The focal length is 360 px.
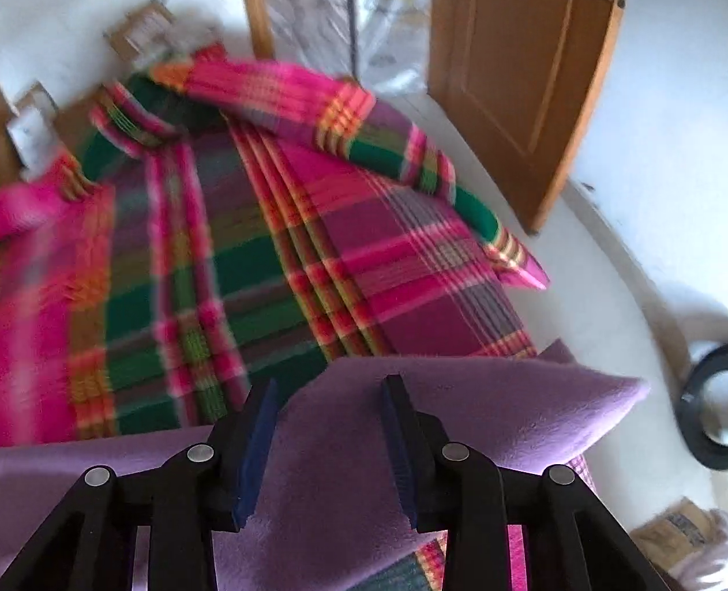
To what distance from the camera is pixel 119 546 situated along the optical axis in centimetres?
4.7

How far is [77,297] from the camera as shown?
177 mm

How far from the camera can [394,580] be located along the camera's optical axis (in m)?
0.11

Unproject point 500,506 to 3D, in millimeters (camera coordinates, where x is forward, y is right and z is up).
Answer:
(60, 29, -43)

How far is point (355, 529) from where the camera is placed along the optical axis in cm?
10.4

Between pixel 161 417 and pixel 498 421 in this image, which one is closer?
pixel 498 421

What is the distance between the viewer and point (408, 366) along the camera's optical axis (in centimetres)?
13.6

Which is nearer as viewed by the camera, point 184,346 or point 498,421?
point 498,421

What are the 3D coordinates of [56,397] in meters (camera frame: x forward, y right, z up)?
(0.142, -0.176, -0.060)

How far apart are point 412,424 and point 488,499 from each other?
0.03 m

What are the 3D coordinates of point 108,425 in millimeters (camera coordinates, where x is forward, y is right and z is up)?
(138, -128, -68)

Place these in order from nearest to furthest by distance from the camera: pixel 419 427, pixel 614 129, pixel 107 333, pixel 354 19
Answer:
pixel 419 427, pixel 107 333, pixel 614 129, pixel 354 19

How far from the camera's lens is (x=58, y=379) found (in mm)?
148

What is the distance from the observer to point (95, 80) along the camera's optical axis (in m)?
0.79

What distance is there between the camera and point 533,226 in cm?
110.2

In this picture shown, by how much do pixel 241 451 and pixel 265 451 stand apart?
0.055ft

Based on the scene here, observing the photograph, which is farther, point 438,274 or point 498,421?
point 438,274

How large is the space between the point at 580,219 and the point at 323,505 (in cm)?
140.0

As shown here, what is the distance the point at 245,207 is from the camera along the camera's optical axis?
214mm

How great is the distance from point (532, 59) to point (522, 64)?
0.06 m

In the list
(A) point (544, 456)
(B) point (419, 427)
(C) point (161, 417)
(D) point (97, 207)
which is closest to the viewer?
(B) point (419, 427)

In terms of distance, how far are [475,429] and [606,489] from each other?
3.220 ft

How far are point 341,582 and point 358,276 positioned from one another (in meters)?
0.14
